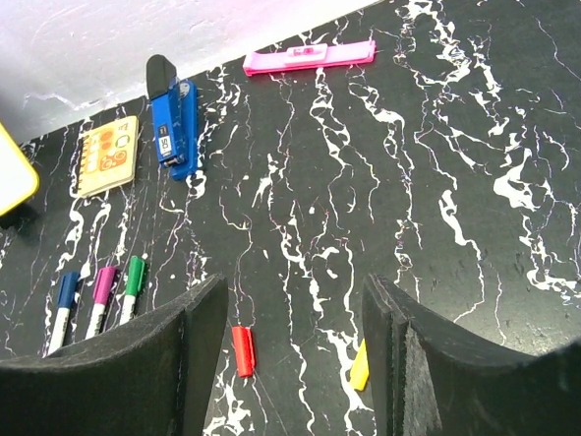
> Sorting objects by depth in ascending order, with depth measured from the camera, which comes last, the red cap at 243,342 or the yellow notebook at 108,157?
The yellow notebook.
> Does `assert z(the red cap at 243,342) <= z(the yellow notebook)` pass, with z the distance along the camera's optical axis?
Yes.
> Suppose someone nudged the purple-capped pen at 105,276 farther from the gripper. In the camera's view, would it shift right or left?
Left.
> At a constant speed, which of the yellow cap at 359,374 or the pink bar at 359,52 would the camera reach later if heading straight for it?
The pink bar.
> If the image were rotated a full 360 degrees, which side would the yellow notebook be on, right or left?
Left.
> Which side of the yellow notebook would I tap, left or right as seen in the image, to move it farther from the red cap at 243,342?
Right.
